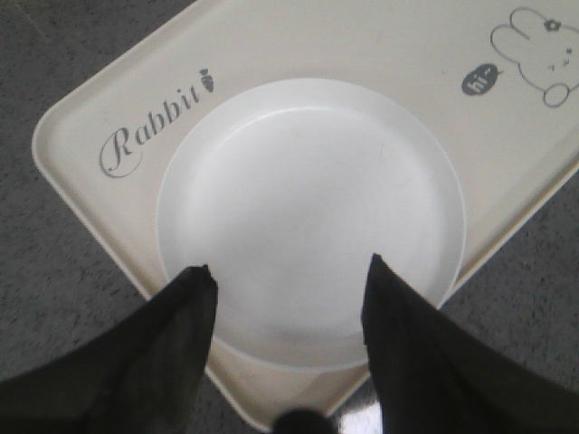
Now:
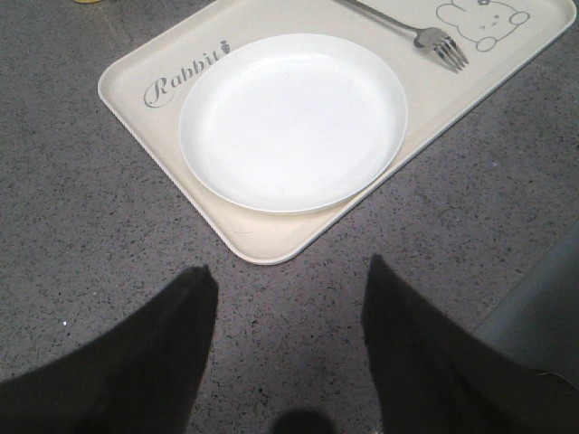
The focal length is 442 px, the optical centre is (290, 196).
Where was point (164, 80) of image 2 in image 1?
[125, 132]
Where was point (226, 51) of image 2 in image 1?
[209, 86]
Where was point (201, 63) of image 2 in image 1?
[175, 106]
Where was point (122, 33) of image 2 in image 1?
[56, 44]
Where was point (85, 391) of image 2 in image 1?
on the gripper
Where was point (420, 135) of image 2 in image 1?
[473, 232]
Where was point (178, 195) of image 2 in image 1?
hidden
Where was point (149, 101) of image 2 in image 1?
[108, 167]
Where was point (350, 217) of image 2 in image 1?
hidden
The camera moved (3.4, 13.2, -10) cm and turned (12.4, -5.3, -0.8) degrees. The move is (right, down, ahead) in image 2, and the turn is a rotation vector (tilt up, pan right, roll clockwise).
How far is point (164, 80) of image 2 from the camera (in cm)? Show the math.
Match in image 1: (125, 132)
Lens distortion: small
Without the rotation = (125, 132) rotated by (-12.4, 5.3, 0.8) degrees = (172, 227)
Parallax in y = 227 − 80 = 147 px
Pixels from centre = 227 − 196 = 31 px
Depth = (focal length × move down − pixels from centre × move ahead) ÷ parallax = (442 × 13.2 − 31 × (-10)) ÷ 147 = (5834.4 − (-310)) ÷ 147 = 6144.4 ÷ 147 = 41.8 cm
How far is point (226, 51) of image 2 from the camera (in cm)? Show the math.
Match in image 1: (209, 86)
Lens distortion: small
Without the rotation = (209, 86) rotated by (-12.4, 5.3, 0.8) degrees = (253, 184)
Parallax in y = 184 − 51 = 133 px
Pixels from centre = 184 − 196 = -12 px
Depth = (focal length × move down − pixels from centre × move ahead) ÷ parallax = (442 × 13.2 − (-12) × (-10)) ÷ 133 = (5834.4 − 120) ÷ 133 = 5714.4 ÷ 133 = 43.0 cm
